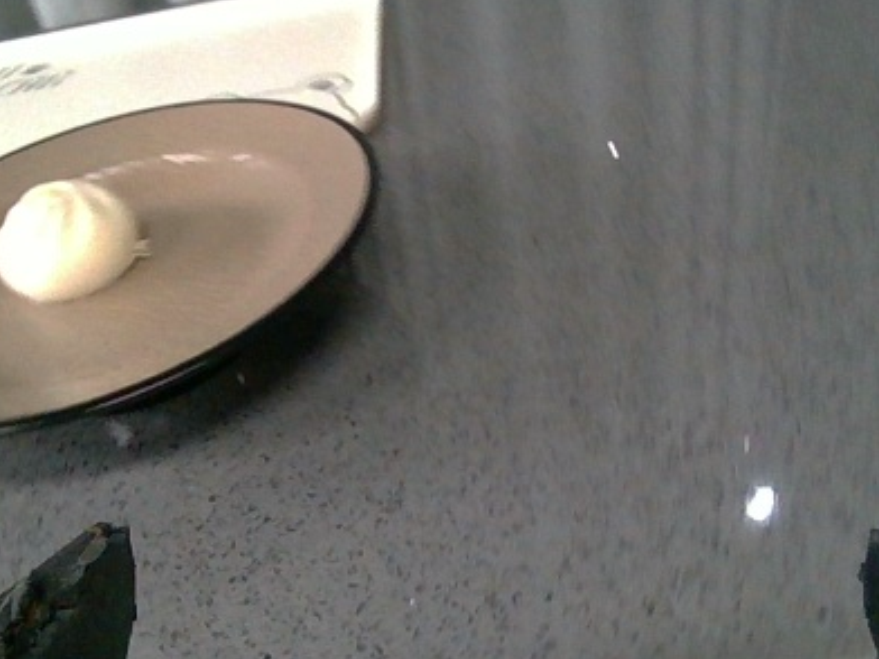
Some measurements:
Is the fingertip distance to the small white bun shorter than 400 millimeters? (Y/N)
Y
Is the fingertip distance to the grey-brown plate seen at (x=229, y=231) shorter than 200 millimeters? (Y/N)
N
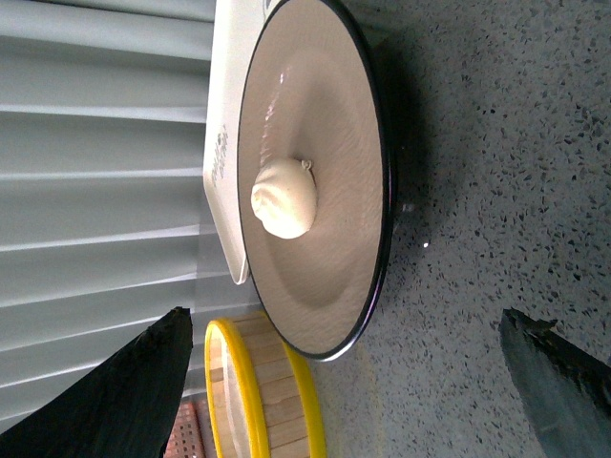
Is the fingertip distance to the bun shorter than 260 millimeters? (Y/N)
Y
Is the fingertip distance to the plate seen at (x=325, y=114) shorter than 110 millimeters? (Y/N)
N
